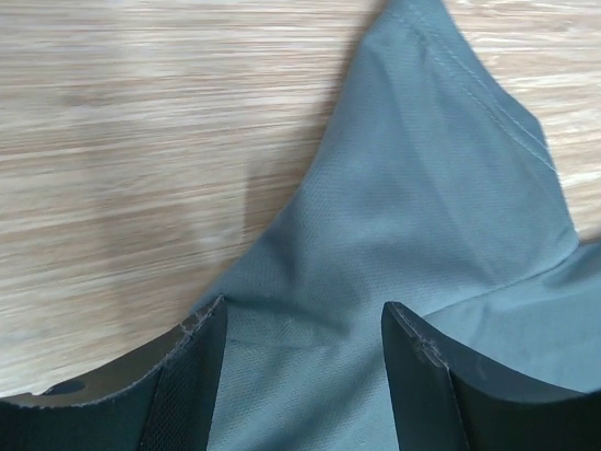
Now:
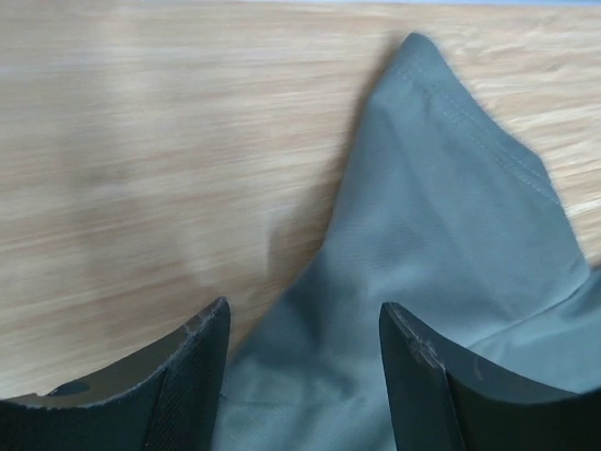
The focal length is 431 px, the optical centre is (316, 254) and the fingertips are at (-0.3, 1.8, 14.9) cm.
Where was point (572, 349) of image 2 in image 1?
[554, 319]
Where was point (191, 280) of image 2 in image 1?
[167, 213]
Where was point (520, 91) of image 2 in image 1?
[524, 49]
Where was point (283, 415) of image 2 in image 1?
[252, 355]
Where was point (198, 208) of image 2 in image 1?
[178, 139]
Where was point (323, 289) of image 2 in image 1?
[300, 232]
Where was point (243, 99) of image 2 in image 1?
[232, 29]
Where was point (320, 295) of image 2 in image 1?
[296, 238]
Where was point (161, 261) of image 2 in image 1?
[136, 190]
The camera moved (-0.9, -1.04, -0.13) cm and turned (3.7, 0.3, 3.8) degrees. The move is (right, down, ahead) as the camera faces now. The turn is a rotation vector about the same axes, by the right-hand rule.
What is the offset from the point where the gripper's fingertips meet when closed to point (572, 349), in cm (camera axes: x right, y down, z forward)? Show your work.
Same point in image 1: (554, 319)
Lens distortion: small, but there's too little parallax to triangulate reliably
Estimated depth ≈ 25.1 cm
Right of the camera ≈ 15.1 cm
Down from the camera ≈ 5.6 cm
Offset = (right, down, depth) - fingertips = (15.1, 5.6, 25.1) - (-0.3, 1.8, 14.9) = (15.4, 3.8, 10.2) cm
Would closing now pinch that exact spot? no
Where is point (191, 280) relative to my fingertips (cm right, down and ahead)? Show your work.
Same point in image 1: (167, 213)
Lens distortion: small
Without the rotation = (167, 213) rotated by (-3.7, -0.3, -3.8) degrees = (164, 251)
Parallax in y = 251 - 280 = -29 px
Pixels from centre = 251 - 254 = -3 px
Depth = (focal length · move down - pixels from centre · move ahead) / parallax = (431 · (-1.04) - (-3) · (-0.13)) / (-29) = (-448.24 - 0.39) / (-29) = -448.63 / (-29) = 15.5 cm
Right of the camera = (x - centre x) · depth / focal length = (191 - 316) · 15.5 / 431 = -4.5 cm
Down from the camera = (y - centre y) · depth / focal length = (280 - 254) · 15.5 / 431 = 0.9 cm
Offset = (right, down, depth) - fingertips = (-4.5, 0.9, 15.5) - (-0.3, 1.8, 14.9) = (-4.2, -0.9, 0.6) cm
Would closing now pinch that exact spot? maybe
